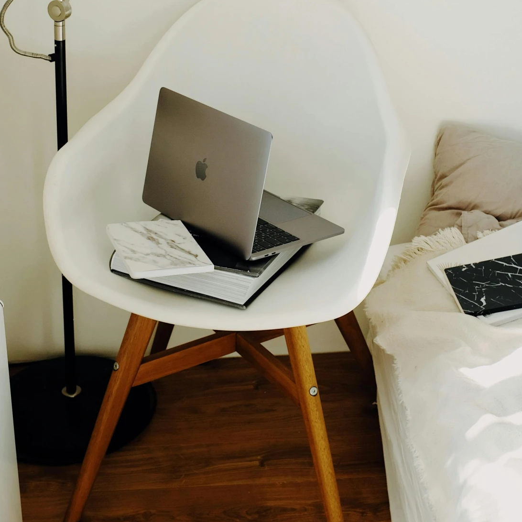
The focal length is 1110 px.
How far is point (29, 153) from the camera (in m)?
2.117
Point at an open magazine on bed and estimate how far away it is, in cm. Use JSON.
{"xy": [519, 270], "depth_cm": 196.9}
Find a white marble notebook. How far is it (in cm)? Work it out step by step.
Pixel: (157, 248)
Edges: (107, 235), (212, 264)
Size in pixels = √((212 - 107)² + (264 - 235)²) = 109 px
Physical size ≈ 16.9 cm
Distance = focal length × physical size / size in pixels = 1110 × 16.9 / 109 = 172.1 cm
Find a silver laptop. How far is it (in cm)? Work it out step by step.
Pixel: (222, 181)
Edges: (154, 121), (309, 244)
Size in pixels = √((309 - 154)² + (244 - 121)²) = 198 px
Physical size ≈ 31.7 cm
Distance = focal length × physical size / size in pixels = 1110 × 31.7 / 198 = 177.7 cm
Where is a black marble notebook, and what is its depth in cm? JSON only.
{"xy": [505, 283], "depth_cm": 193.2}
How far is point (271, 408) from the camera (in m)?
2.188
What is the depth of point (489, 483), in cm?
152.3
